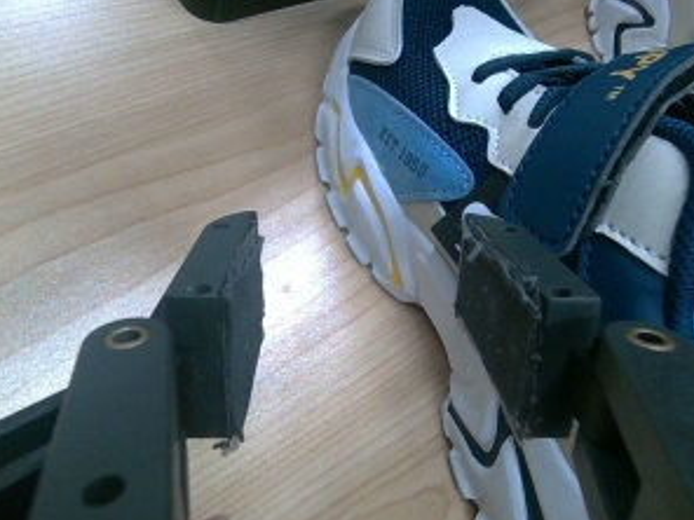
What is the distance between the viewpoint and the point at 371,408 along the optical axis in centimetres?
15.3

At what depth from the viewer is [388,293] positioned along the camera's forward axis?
17.2 centimetres

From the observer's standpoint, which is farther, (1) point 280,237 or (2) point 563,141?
(1) point 280,237

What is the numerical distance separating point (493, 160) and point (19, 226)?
5.27 inches

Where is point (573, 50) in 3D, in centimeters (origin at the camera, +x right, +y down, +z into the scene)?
(7.1, -6.6, 16.3)

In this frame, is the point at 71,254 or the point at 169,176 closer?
the point at 71,254

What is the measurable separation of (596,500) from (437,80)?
0.392 feet

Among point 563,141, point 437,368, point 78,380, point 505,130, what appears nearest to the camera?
point 78,380

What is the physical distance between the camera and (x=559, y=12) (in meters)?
0.288

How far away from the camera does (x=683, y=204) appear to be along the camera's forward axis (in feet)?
0.311

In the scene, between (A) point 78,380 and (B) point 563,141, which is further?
(B) point 563,141

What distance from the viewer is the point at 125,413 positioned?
0.192 ft

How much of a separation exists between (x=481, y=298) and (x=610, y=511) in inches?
1.63

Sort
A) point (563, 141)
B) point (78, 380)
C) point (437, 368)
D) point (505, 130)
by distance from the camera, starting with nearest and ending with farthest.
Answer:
1. point (78, 380)
2. point (563, 141)
3. point (505, 130)
4. point (437, 368)

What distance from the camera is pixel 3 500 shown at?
2.30 inches

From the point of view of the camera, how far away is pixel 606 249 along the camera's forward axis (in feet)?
0.335

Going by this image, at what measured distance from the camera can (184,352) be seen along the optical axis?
7.8 centimetres

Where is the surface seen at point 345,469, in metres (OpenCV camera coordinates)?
(0.000, 0.059, 0.142)

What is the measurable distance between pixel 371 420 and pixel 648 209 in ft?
0.304

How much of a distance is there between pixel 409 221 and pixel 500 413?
0.058 m

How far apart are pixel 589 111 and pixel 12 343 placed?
5.91 inches

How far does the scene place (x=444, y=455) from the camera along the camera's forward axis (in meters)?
0.154

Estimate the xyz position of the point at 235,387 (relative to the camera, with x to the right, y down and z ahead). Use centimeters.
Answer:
(-1.9, 2.1, 8.4)
